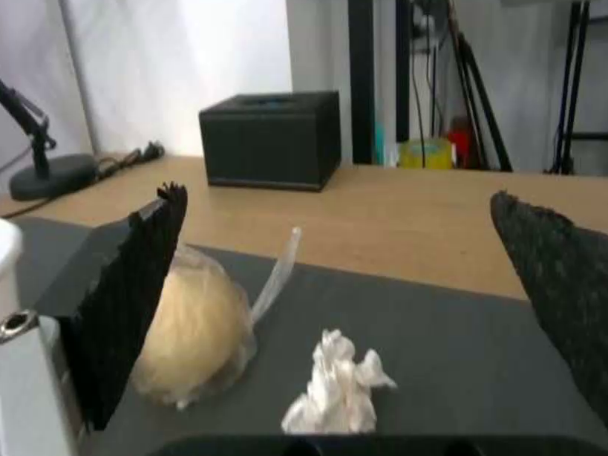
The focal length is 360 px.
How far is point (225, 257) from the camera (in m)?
0.41
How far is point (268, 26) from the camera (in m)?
0.61
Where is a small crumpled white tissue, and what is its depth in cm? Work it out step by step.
Position in the image: (338, 388)
Endpoints: (310, 380), (376, 412)
Size in pixels = √((376 − 310)² + (412 − 380)²) = 73 px
True size ≈ 4.2 cm
Depth = focal length × true size / size in pixels = 360 × 4.2 / 73 = 20.7 cm
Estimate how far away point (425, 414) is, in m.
0.24
